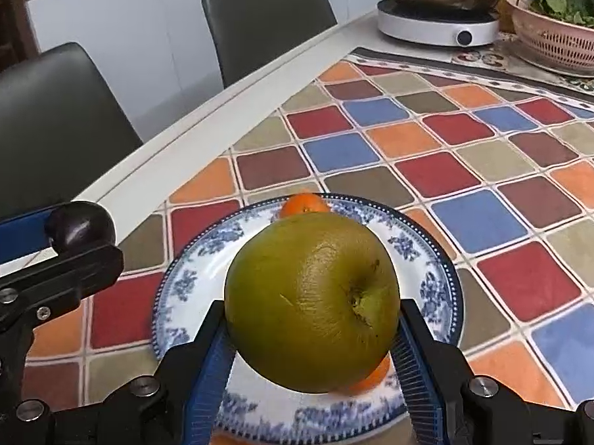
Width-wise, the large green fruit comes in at 2 inches.
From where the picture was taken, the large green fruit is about 4 inches away.
